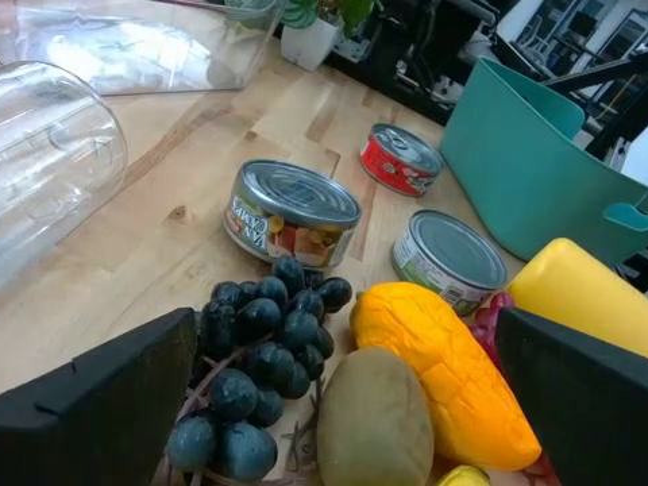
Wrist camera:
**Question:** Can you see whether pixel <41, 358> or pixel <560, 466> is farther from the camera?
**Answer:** pixel <41, 358>

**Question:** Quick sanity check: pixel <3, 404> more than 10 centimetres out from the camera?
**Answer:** No.

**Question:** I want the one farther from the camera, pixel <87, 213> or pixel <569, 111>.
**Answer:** pixel <569, 111>

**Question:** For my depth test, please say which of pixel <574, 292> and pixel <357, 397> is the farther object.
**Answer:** pixel <574, 292>

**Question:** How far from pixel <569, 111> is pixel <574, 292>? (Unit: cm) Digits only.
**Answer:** 40.8

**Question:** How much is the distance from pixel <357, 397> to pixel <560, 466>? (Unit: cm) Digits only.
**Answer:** 10.5

